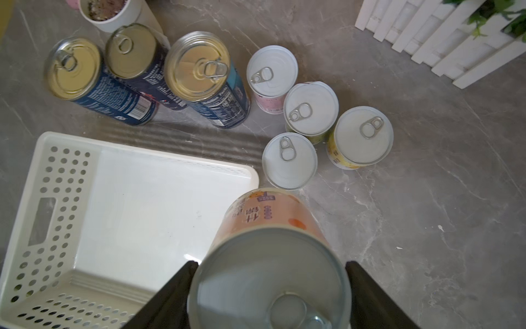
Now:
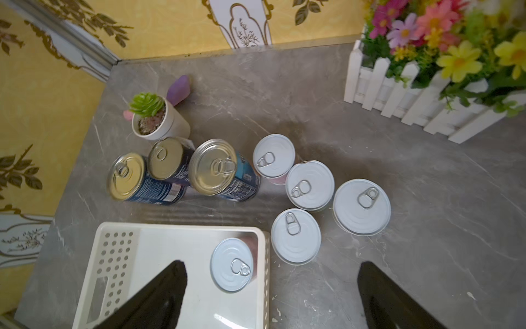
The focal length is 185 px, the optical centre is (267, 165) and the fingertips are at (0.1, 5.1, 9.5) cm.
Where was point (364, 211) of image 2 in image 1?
[365, 140]
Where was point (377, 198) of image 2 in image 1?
[381, 128]
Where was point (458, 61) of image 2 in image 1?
out of view
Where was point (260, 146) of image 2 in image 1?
[257, 59]
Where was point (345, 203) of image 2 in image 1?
[347, 131]
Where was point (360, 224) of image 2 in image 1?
[358, 153]
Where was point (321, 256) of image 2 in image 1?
[309, 189]
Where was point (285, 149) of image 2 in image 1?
[286, 65]
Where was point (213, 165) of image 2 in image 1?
[198, 66]
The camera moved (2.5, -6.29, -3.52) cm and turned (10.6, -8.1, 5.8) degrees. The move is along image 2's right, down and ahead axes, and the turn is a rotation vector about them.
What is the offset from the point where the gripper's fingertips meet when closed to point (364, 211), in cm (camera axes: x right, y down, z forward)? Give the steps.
In image 1: (365, 140)
Lens distortion: small, but non-square pixels can throw off triangulation
Depth by eye ≈ 26.6 cm
Right of the camera ≈ 13.9 cm
Down from the camera ≈ 6.1 cm
Offset = (right, down, depth) - fingertips = (13.9, 6.1, 26.6) - (0.1, 5.1, 9.5) = (13.8, 1.0, 17.1) cm
Would the fingertips close on that exact spot? no
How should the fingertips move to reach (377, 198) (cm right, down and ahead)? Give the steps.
In image 1: (381, 128)
Lens distortion: small, but non-square pixels can throw off triangulation
Depth by eye ≈ 26.5 cm
Right of the camera ≈ 15.7 cm
Down from the camera ≈ 4.4 cm
Offset = (right, down, depth) - fingertips = (15.7, 4.4, 26.5) - (0.1, 5.1, 9.5) = (15.6, -0.7, 17.0) cm
Would the fingertips close on that exact spot? no
